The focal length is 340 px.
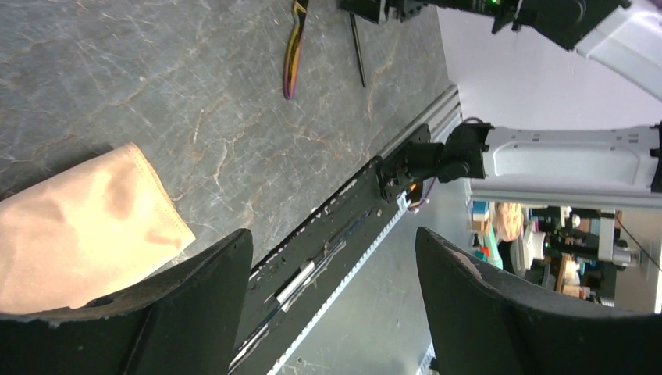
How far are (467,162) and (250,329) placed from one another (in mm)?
377

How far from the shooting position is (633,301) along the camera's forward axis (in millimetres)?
882

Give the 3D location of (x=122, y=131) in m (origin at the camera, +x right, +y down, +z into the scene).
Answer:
(-0.170, -0.045, 0.265)

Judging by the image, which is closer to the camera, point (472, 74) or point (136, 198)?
point (136, 198)

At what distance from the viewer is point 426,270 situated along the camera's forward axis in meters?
0.127

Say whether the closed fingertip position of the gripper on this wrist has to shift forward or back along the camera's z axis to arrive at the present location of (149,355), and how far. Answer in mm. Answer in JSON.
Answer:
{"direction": "back", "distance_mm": 83}

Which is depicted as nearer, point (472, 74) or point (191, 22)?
point (191, 22)

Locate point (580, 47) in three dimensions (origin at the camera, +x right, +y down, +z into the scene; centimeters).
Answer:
(24.6, -14.3, 33.7)

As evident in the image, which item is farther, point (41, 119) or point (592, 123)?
point (592, 123)

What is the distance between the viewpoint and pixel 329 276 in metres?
0.467

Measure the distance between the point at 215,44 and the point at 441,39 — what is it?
0.565 metres

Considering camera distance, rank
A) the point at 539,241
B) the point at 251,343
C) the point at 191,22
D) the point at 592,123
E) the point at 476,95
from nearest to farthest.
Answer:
the point at 191,22
the point at 251,343
the point at 592,123
the point at 476,95
the point at 539,241

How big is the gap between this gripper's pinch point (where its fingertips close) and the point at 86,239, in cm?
19.8

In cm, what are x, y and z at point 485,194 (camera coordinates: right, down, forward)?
(39.1, 1.4, 88.5)

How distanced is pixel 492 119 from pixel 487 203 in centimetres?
24.1

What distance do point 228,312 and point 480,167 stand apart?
471mm

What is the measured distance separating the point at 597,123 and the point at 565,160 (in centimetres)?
34.7

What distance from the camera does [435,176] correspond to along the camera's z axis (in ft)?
1.840

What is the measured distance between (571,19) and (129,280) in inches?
17.83

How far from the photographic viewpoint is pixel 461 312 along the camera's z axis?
9.2 cm

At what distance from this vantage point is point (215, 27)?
32.2 cm

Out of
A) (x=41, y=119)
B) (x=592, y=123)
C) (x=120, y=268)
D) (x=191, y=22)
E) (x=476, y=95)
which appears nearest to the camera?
(x=41, y=119)

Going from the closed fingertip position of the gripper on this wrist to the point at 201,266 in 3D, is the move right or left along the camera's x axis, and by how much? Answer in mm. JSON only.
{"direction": "left", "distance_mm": 36}

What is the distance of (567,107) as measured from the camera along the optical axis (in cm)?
70.1

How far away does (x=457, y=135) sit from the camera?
1.753ft

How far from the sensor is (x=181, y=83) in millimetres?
300

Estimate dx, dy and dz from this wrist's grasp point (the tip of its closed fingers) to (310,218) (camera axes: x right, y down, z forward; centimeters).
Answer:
(-3.2, 2.0, 29.0)
